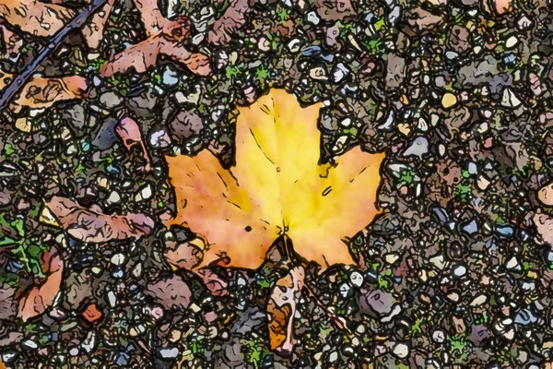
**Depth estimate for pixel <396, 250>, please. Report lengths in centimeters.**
36.7 cm

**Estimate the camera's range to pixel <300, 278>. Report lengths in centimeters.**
36.4 cm

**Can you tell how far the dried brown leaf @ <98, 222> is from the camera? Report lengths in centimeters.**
35.7 cm

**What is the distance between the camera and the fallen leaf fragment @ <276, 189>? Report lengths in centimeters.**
34.3 cm

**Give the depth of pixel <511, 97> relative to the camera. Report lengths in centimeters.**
37.0 cm

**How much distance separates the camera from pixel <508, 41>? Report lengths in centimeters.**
36.9 cm

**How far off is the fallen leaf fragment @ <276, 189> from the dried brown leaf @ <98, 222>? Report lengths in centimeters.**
8.9 cm

